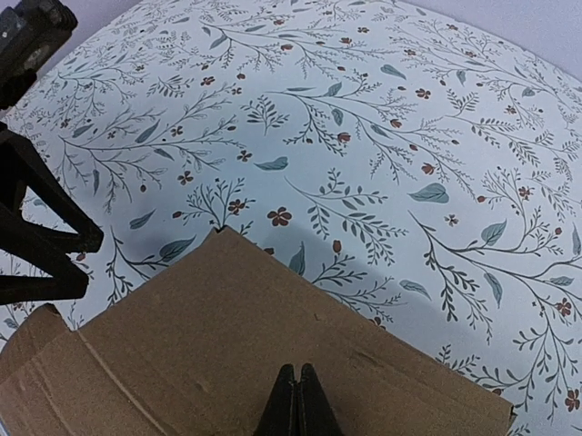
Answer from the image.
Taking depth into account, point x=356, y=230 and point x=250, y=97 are 17.6 cm apart.
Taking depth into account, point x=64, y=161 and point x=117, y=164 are 9.2 cm apart.
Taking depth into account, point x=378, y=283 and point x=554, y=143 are 26.2 cm apart.
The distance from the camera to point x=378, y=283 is 20.2 cm.
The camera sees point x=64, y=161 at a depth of 28.9 cm.
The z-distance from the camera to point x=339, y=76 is 30.5 cm.
